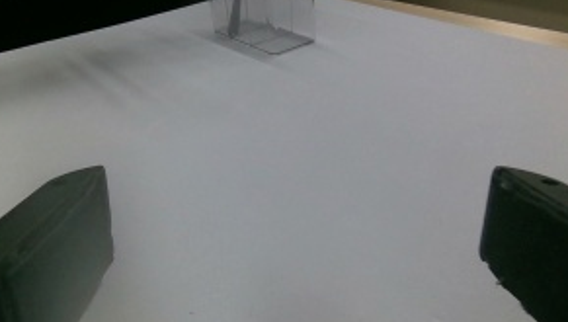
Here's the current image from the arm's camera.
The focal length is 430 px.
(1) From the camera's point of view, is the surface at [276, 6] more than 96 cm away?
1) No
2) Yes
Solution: 1
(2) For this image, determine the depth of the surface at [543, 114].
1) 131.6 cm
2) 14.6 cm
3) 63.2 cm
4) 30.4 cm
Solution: 4
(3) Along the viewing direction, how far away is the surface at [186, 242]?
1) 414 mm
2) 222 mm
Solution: 2
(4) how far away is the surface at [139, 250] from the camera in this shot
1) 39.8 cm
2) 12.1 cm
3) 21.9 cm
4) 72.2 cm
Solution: 3
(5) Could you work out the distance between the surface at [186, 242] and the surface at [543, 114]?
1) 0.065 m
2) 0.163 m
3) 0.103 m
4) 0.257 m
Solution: 4
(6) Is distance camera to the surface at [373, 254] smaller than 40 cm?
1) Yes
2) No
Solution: 1
